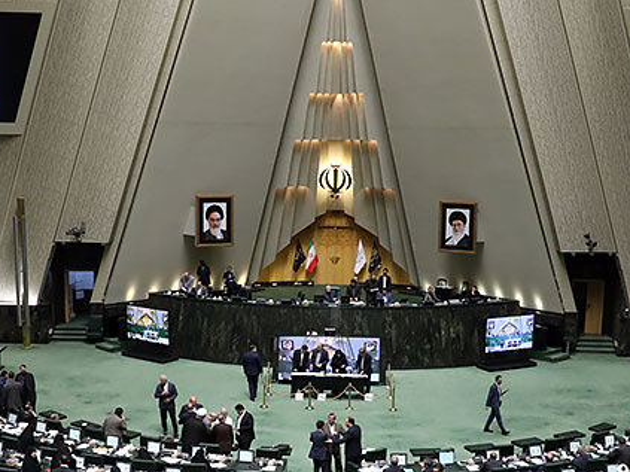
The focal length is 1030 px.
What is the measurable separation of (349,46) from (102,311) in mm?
12068

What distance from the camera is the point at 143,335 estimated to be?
98.0 ft

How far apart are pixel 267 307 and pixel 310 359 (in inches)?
99.5

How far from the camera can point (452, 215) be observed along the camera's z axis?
3325cm

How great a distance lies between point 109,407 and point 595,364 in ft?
47.2

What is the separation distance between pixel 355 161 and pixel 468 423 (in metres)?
14.8

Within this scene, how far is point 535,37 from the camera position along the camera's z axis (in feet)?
95.0

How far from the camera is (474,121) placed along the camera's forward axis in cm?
3092

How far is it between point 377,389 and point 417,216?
9671 millimetres

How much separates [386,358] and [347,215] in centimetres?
1036

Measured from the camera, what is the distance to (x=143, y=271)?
3300 cm

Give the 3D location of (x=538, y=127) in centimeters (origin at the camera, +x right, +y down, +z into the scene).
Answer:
(635, -306, 2972)

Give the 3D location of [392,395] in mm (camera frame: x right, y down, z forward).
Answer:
(1870, 3852, 24677)

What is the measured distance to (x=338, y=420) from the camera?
77.2 feet

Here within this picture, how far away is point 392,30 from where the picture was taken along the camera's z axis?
106ft

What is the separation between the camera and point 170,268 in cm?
3366

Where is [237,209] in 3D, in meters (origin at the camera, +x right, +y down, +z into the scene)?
(-2.54, -0.85, 34.12)

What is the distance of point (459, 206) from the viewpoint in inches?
1301
